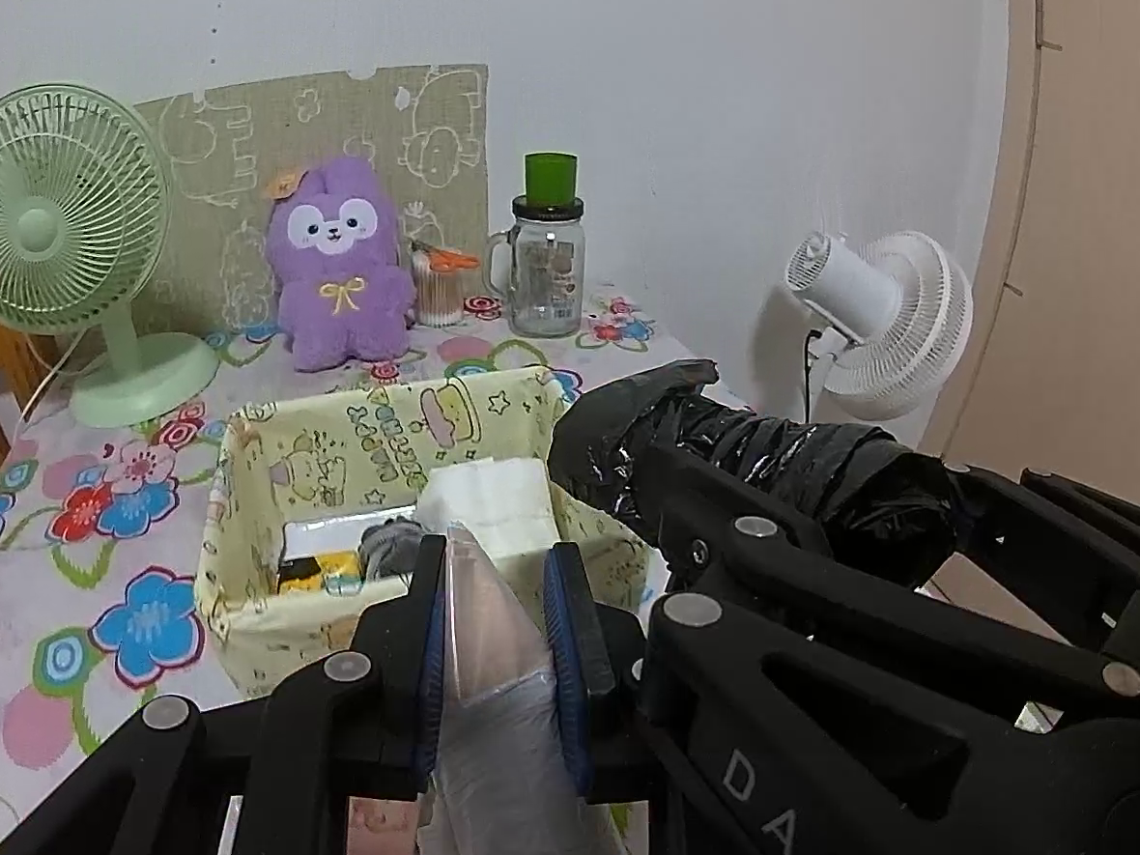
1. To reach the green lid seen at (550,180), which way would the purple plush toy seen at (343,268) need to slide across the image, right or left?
right
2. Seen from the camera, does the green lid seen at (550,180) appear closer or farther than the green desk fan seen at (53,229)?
farther
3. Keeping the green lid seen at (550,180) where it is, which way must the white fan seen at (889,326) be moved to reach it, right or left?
left
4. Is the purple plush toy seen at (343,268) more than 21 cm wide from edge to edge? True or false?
false
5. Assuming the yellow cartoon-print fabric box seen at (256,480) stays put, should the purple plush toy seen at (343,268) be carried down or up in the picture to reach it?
down
